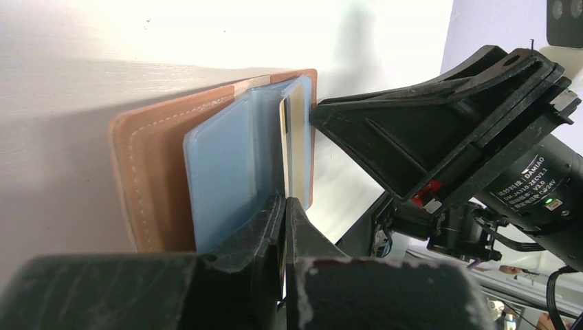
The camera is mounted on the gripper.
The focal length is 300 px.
[request] What's the z-distance of the spot at pixel 295,76 from the camera?
[reply] 18.2 cm
[request] Estimate, in the real 3D scene, the distance from the spot at pixel 115,28 to the spot at pixel 214,237.
[reply] 8.1 cm
[request] Let me know the depth of the spot at pixel 214,237.
[reply] 12.1 cm
[request] Estimate the distance from the camera to the spot at pixel 377,146.
[reply] 18.5 cm
